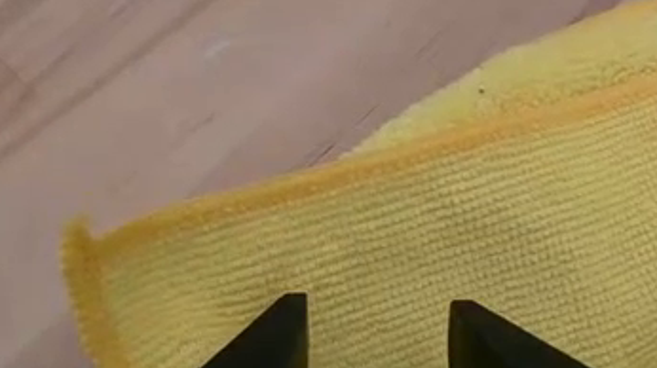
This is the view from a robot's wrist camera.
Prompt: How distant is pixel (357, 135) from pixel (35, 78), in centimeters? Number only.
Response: 8.1

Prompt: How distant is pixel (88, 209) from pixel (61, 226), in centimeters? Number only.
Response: 0.7

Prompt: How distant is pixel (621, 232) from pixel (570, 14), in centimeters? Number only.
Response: 6.2

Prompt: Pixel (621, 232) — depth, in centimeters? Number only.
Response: 13.1

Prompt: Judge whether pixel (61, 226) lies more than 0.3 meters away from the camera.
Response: no

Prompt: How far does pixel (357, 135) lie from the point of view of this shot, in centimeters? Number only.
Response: 14.8

